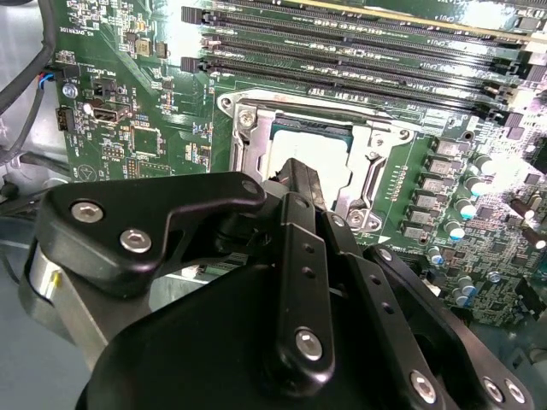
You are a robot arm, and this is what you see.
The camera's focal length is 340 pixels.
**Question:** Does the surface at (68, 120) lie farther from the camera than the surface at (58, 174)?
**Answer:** No.

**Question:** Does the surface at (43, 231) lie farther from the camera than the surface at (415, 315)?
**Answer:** No.

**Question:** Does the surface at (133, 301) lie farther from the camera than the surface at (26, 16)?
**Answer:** No.

